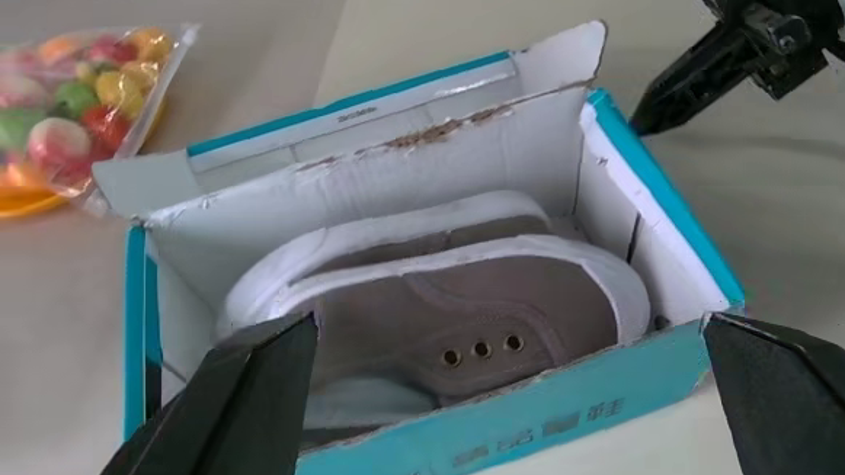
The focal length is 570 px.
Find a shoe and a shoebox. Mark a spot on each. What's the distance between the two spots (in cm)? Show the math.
Shoe: pixel (499, 214), depth: about 23.9 cm
Shoebox: pixel (518, 121), depth: about 25.0 cm
Offset in the image plane: about 4.4 cm
Depth offset = 25.0 - 23.9 = 1.1 cm
Straight-line distance = sqrt(offset in the image plane^2 + depth offset^2) = sqrt(4.4^2 + 1.1^2) = 4.5 cm
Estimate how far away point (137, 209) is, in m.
0.239
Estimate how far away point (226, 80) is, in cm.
42.6
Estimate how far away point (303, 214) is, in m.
0.254
